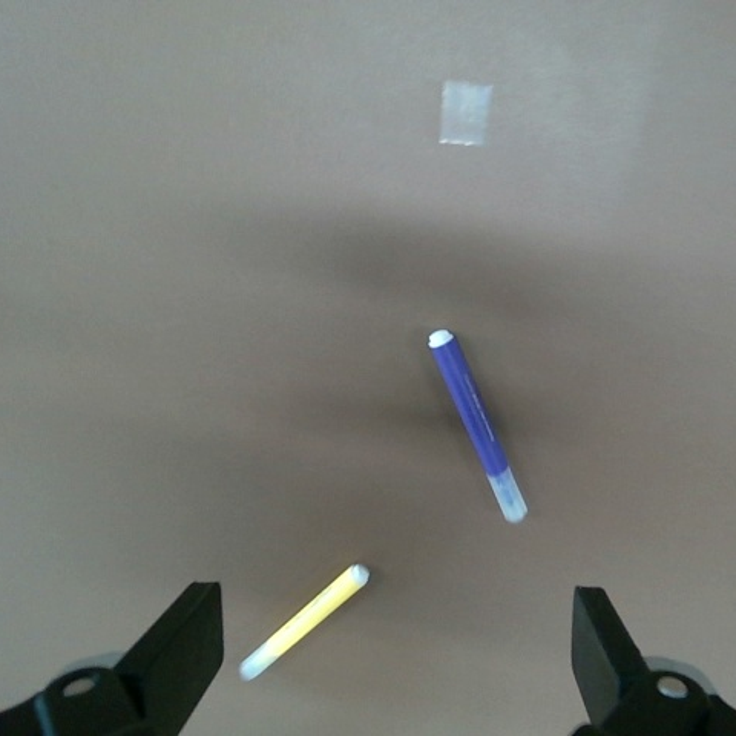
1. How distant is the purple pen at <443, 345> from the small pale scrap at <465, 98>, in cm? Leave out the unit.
13.3
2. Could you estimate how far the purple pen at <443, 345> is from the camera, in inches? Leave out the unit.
13.7
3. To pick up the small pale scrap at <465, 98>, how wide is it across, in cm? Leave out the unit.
2.3
